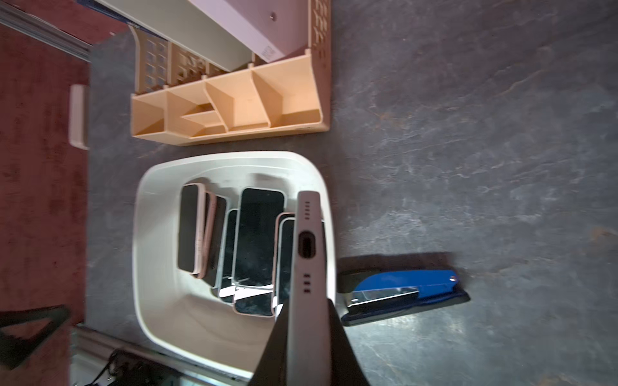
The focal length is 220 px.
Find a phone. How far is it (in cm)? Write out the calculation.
Position in the image: (262, 203)
Edge pixels: (251, 286), (264, 189)
Apparent span = sqrt((264 - 251)**2 + (286 - 189)**2) = 98 px
Real span ~ 14.6 cm
Distance = focal length * real span / apparent span = 220 * 14.6 / 98 = 32.8 cm
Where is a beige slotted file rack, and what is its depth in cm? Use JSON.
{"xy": [271, 99], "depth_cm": 32.8}
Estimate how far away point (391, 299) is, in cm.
28.1
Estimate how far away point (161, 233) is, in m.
0.427
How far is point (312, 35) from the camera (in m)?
0.272
